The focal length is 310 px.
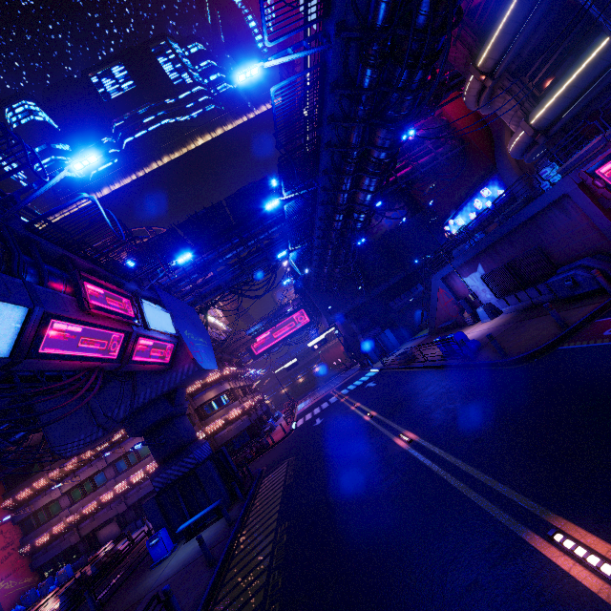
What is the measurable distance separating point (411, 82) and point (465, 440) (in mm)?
11725

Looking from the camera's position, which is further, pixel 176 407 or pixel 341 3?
pixel 176 407

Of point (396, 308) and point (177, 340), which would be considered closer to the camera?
point (177, 340)

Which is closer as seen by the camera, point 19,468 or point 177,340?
point 177,340

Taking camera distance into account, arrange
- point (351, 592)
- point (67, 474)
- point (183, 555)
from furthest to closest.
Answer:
1. point (67, 474)
2. point (183, 555)
3. point (351, 592)

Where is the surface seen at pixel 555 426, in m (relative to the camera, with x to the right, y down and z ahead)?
(5.65, 2.73, 6.92)

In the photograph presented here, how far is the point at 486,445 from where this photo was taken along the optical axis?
785cm

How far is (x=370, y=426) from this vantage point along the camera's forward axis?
50.8 ft

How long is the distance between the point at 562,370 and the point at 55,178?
1617cm

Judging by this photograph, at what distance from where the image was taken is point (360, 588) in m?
5.98

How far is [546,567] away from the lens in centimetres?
427

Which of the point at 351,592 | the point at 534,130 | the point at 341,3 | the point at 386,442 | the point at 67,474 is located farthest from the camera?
the point at 67,474

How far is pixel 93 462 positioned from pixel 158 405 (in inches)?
840

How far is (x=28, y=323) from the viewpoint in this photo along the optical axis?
8.34 metres

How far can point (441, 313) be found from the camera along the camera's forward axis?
27266 millimetres

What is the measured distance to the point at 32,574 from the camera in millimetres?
29219

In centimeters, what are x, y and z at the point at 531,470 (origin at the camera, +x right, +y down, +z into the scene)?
(453, 330, 613)

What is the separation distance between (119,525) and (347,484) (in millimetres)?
32250

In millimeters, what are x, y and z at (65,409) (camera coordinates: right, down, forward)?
(-14798, 6384, 18828)

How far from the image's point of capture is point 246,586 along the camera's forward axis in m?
8.58

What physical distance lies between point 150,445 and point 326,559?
1470 centimetres

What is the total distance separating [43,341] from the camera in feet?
29.6

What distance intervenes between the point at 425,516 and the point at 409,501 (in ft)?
2.92
